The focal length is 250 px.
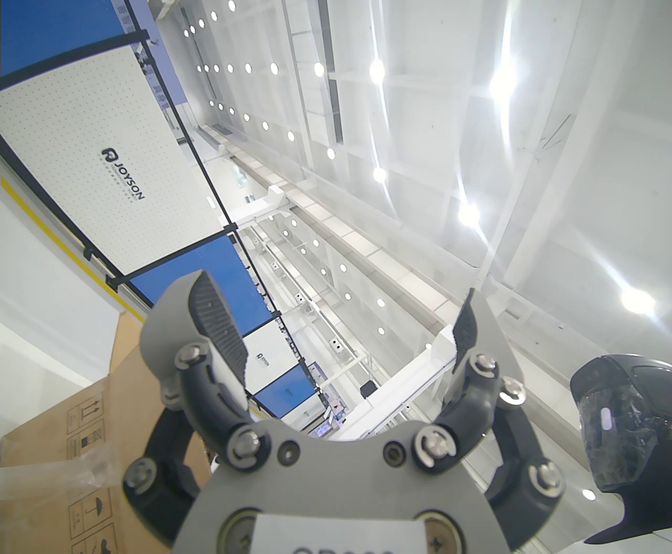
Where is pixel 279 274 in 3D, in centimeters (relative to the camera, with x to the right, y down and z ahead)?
(-227.1, -11.2, 894.6)

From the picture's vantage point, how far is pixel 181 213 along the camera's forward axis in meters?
2.15

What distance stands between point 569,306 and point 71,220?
6.58m

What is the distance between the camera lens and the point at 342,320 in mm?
8561

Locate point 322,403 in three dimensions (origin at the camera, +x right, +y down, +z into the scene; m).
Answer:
(-0.487, 2.948, 5.803)

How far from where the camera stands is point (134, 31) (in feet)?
4.55

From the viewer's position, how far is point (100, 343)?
5.111 ft

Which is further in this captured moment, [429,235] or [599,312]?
[429,235]

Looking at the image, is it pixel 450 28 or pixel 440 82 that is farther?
pixel 440 82

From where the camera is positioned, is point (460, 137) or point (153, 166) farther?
point (460, 137)

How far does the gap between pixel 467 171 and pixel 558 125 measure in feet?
4.95

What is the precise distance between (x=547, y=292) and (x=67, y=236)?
6410 mm

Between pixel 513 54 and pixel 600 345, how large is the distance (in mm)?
4893

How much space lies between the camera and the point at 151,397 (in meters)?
0.26

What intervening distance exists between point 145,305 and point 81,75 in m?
1.91

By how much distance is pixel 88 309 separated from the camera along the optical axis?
162.5cm

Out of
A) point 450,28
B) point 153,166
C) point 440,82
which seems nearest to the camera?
point 153,166

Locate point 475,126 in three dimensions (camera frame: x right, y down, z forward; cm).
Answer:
(218.1, -250.2, 403.4)

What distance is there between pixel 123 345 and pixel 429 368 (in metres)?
6.54

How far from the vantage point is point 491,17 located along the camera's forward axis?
3022mm

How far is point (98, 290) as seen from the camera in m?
1.86

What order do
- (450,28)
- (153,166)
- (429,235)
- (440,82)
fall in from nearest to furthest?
1. (153,166)
2. (450,28)
3. (440,82)
4. (429,235)

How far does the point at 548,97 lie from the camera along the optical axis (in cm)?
310.3
